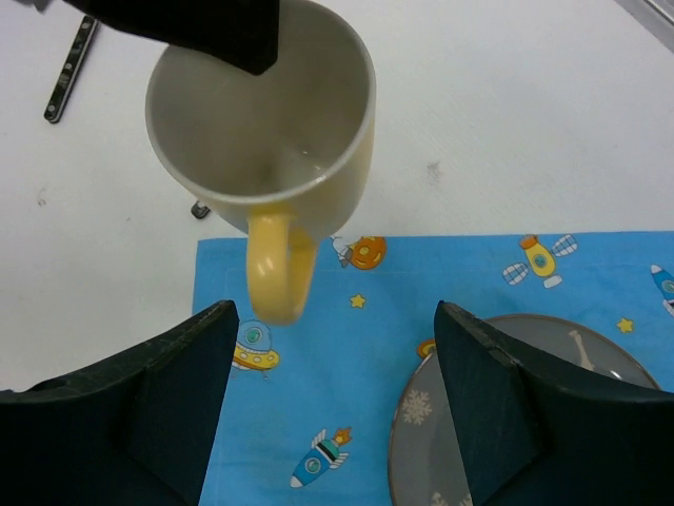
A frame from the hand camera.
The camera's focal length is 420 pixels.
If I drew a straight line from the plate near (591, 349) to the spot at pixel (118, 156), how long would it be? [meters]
0.429 meters
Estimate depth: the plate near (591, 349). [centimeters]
30.9 centimeters
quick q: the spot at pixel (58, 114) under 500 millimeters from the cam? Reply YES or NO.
YES
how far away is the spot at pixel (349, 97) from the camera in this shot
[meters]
0.171 meters
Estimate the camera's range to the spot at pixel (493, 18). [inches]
15.9 inches
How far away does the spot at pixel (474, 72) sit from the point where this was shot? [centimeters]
38.9 centimeters
